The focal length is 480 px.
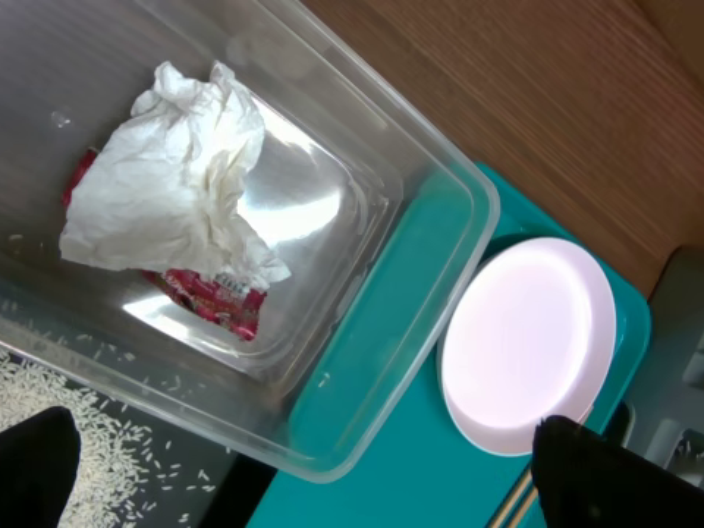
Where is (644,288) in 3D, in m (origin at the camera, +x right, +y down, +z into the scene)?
(0.288, 0.024, 0.496)

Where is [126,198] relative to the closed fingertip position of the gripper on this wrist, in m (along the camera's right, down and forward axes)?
(-0.106, -0.067, 0.140)

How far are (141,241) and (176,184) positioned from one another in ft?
0.12

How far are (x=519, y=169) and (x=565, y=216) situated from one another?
0.222 feet

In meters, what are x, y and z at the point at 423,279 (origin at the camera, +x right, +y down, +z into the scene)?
(0.044, 0.010, 0.304)

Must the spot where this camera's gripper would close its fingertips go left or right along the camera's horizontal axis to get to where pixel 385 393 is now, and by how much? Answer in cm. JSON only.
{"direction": "right", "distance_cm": 2.7}

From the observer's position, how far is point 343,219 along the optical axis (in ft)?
1.11

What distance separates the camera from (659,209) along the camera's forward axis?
487mm

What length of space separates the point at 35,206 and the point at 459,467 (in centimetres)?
38.3

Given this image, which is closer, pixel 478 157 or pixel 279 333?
pixel 279 333

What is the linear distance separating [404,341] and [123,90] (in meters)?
0.22

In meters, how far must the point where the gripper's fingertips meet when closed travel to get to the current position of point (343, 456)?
0.17

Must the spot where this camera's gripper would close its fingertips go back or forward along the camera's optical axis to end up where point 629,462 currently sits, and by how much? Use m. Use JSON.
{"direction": "back", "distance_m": 0.019}

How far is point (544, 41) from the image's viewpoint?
0.40m

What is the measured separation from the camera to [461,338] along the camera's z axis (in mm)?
397

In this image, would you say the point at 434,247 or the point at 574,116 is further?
the point at 574,116

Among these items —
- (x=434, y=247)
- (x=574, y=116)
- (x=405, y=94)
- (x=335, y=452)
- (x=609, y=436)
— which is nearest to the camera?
(x=335, y=452)

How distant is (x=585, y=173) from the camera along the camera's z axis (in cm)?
44.0

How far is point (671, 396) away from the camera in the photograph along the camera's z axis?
451 millimetres

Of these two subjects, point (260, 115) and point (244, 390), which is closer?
point (260, 115)

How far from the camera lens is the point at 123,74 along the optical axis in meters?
0.27

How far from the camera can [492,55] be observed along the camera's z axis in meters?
0.38

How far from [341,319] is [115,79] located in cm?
21.3

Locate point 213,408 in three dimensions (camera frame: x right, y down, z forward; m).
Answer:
(-0.091, 0.095, 0.305)

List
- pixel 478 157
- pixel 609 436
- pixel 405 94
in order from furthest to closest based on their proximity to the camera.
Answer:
1. pixel 609 436
2. pixel 478 157
3. pixel 405 94

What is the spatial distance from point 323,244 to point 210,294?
0.10 metres

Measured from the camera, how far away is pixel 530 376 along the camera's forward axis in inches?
17.27
